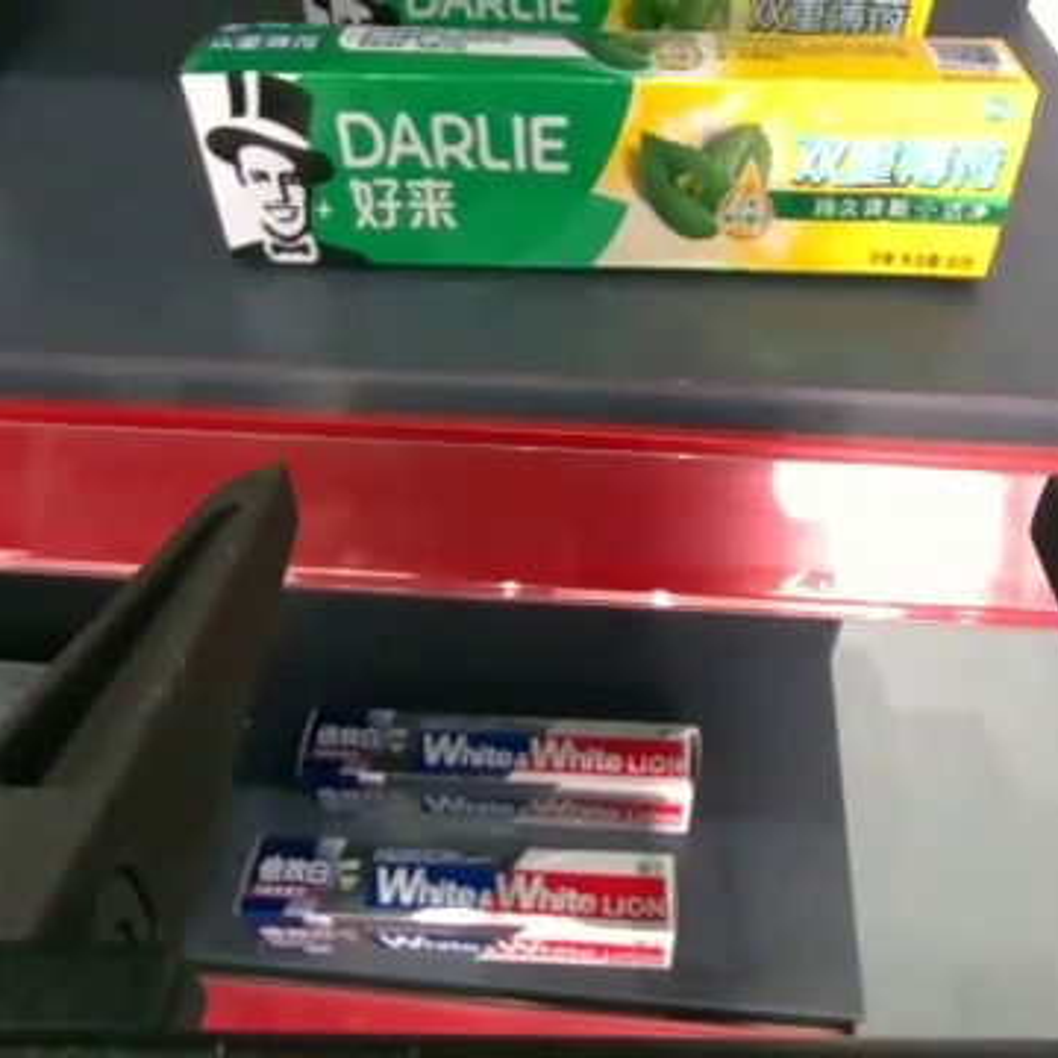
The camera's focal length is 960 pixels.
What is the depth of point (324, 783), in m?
0.586
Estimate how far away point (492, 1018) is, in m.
0.514
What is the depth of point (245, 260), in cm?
23.5
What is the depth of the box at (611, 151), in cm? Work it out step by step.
Real size ≈ 18.2 cm
Opposite edges: (200, 144), (1016, 158)
Size in pixels = √((1016 − 200)² + (158 − 144)²) = 816 px
Distance from the camera = focal length × real size ÷ size in pixels = 960 × 18.2 ÷ 816 = 21.4 cm
